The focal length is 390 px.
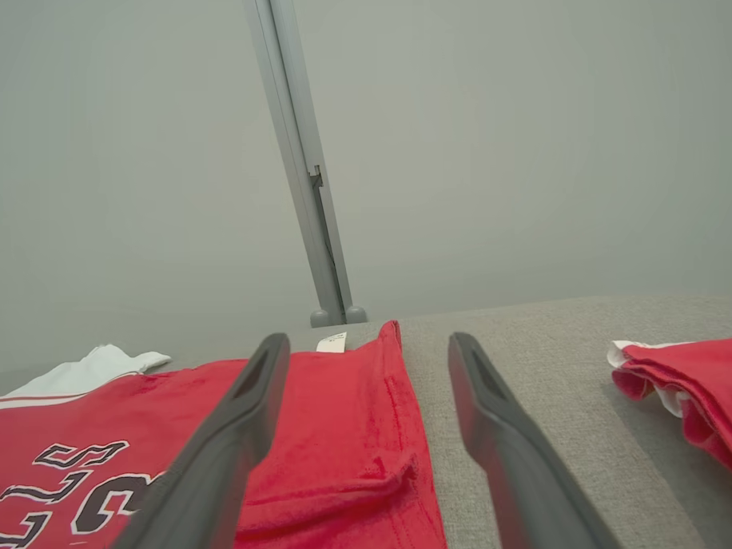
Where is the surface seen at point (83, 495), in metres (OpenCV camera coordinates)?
(-0.180, 0.140, 0.232)

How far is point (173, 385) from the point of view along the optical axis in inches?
13.13

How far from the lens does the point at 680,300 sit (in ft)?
1.191

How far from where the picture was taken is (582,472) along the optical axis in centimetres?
20.3

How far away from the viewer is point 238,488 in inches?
2.89

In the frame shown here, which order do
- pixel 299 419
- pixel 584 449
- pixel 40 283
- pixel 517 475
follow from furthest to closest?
pixel 40 283
pixel 299 419
pixel 584 449
pixel 517 475

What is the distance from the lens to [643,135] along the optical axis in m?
0.610

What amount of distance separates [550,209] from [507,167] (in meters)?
0.101

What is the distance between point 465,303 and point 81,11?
78.4cm

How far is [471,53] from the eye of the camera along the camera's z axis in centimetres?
59.9

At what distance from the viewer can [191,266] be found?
29.38 inches

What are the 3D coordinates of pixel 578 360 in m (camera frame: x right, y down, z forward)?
(0.162, 0.065, 0.297)

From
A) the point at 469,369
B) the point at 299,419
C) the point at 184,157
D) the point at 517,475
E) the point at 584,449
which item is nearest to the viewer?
the point at 517,475

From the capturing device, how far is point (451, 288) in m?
0.716

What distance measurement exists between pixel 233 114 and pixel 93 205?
1.059 feet

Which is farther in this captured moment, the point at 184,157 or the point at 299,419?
the point at 184,157

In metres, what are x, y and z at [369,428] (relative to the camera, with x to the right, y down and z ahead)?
(0.002, 0.100, 0.248)

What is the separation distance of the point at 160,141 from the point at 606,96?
27.90 inches

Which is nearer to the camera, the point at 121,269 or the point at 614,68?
the point at 614,68

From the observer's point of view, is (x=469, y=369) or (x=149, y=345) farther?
(x=149, y=345)

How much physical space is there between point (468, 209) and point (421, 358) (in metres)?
0.402

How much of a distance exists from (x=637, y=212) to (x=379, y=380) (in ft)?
1.938

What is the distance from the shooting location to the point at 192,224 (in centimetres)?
72.0
